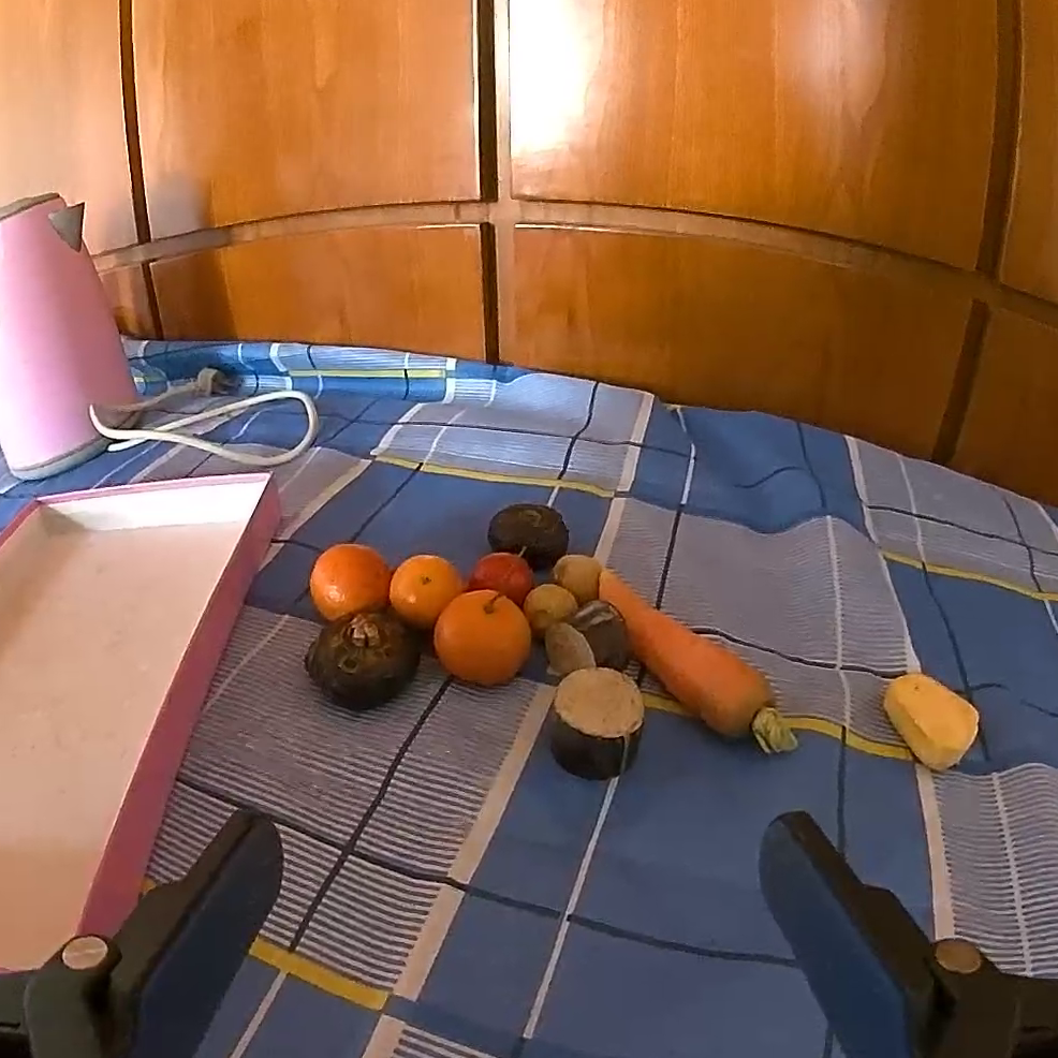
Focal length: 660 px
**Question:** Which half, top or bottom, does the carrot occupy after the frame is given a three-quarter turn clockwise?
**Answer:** top

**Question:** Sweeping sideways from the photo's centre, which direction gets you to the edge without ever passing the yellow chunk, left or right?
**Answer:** left

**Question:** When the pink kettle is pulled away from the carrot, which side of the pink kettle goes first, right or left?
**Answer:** left

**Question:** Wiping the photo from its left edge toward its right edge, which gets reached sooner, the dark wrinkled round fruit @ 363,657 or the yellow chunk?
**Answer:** the dark wrinkled round fruit

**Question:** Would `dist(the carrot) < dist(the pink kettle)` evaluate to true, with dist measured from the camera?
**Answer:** yes

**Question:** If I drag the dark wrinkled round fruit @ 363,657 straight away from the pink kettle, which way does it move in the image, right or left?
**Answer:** right

